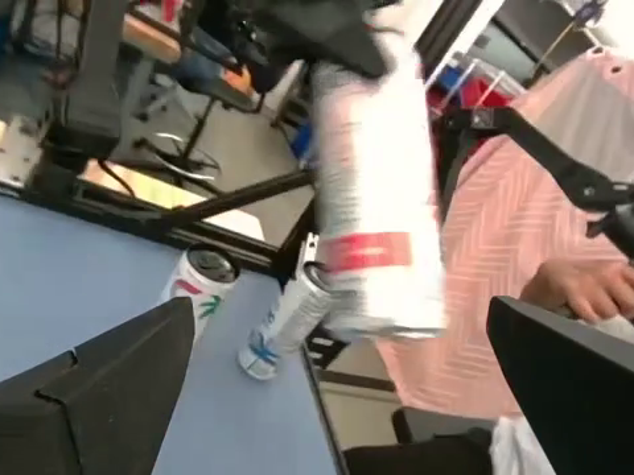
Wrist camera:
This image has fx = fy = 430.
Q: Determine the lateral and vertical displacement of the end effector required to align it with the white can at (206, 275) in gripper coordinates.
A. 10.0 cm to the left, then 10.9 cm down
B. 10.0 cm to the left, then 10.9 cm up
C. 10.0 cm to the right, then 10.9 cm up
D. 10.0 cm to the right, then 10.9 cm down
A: A. 10.0 cm to the left, then 10.9 cm down
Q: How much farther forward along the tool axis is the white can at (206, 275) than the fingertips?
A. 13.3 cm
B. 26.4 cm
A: B. 26.4 cm
